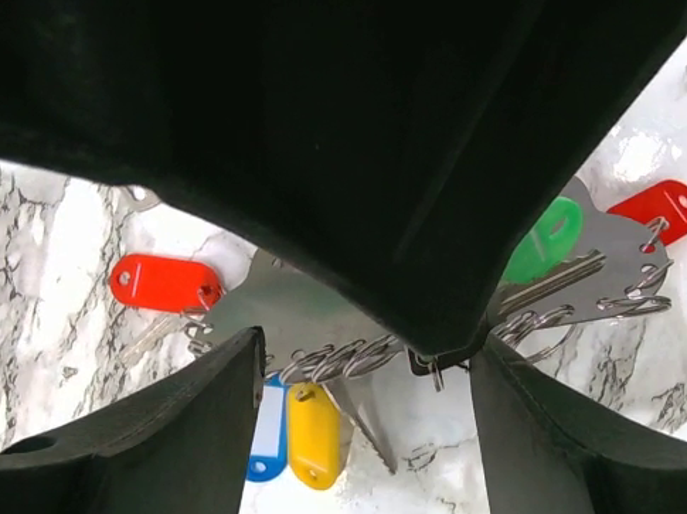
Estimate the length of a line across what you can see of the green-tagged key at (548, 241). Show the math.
True size ≈ 2.2 cm
Edge pixels: (515, 283), (578, 205)
Size in the image = √((578 - 515)² + (283 - 205)²) = 100 px
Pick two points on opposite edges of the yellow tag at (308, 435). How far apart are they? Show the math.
True size ≈ 1.9 cm
Edge pixels: (288, 436), (339, 435)
Size in the image = √((339 - 288)² + (436 - 435)²) = 51 px
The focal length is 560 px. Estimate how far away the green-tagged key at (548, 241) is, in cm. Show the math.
Distance from the camera = focal length · true size / size in the image = 560 · 2.2 / 100 = 12.3 cm
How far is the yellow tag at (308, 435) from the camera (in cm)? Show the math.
Distance from the camera = focal length · true size / size in the image = 560 · 1.9 / 51 = 20.9 cm
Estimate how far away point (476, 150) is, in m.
0.076
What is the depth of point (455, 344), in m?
0.112
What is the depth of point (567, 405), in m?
0.093
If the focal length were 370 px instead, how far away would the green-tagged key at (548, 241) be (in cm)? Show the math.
Distance from the camera = focal length · true size / size in the image = 370 · 2.2 / 100 = 8.1 cm
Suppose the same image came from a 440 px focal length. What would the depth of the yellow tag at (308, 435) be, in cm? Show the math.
Distance from the camera = focal length · true size / size in the image = 440 · 1.9 / 51 = 16.4 cm
